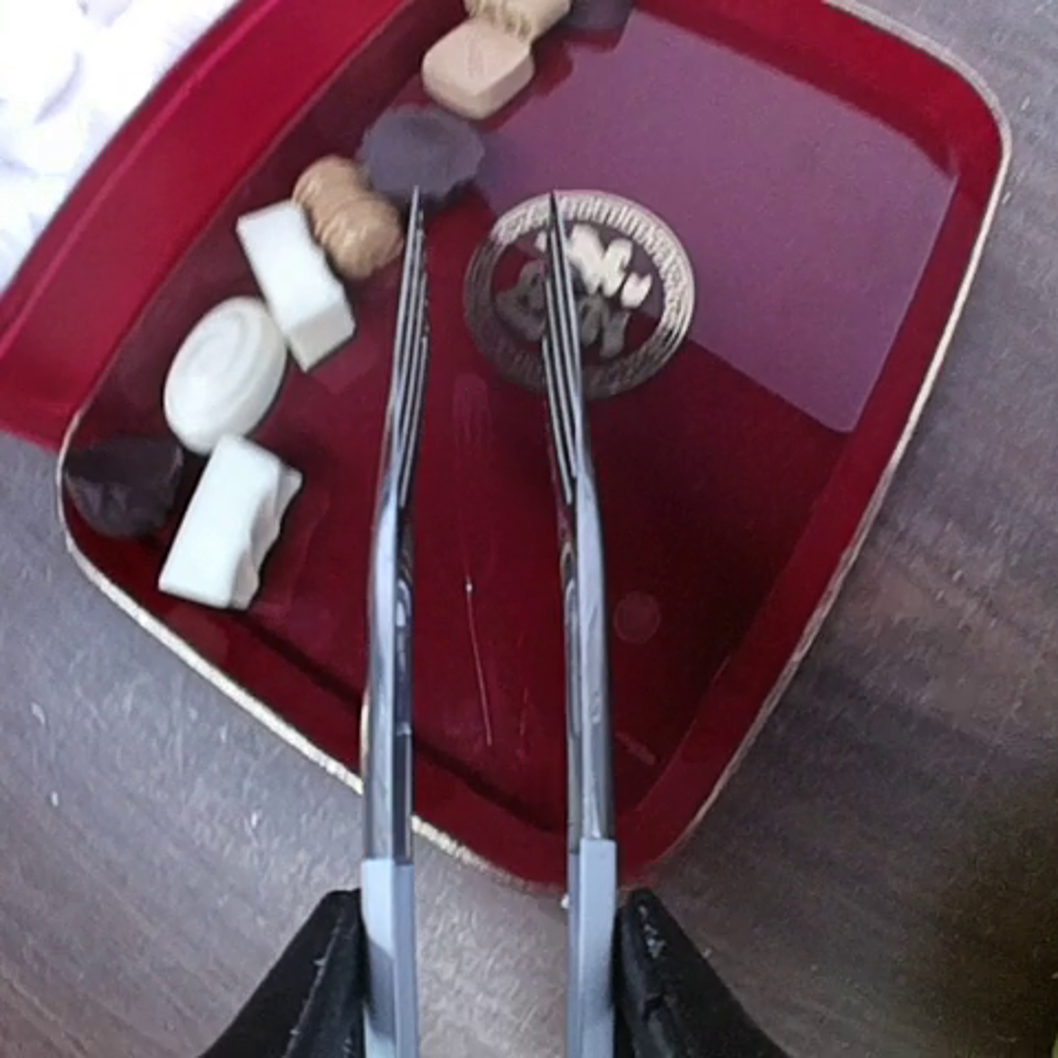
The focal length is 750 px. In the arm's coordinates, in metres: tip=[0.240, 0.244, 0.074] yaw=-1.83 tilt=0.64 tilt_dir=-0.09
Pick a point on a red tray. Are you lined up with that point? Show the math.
Red tray: at (823, 159)
Going straight down, the gripper lands at: (521, 848)
Error right in the image ≈ 0.087 m
Error up in the image ≈ 0.166 m
Image right, in the arm's axes = (cos(yaw), sin(yaw)) = (cos(-1.83), sin(-1.83)) = (-0.256, -0.967)
Image up, in the arm's axes = (-sin(yaw), cos(yaw)) = (0.967, -0.256)
Move = error right × image right + error up × image up = 0.087 × (-0.256, -0.967) + 0.166 × (0.967, -0.256) = (0.138, -0.127) m
Goal = tip + move = (0.240, 0.244) + (0.138, -0.127) = (0.378, 0.117) m
Length of the move = √(0.138² + (-0.127)²) = 0.188 m
Lined up (within 0.02 m)? 0.188 ≥ 0.02, so no
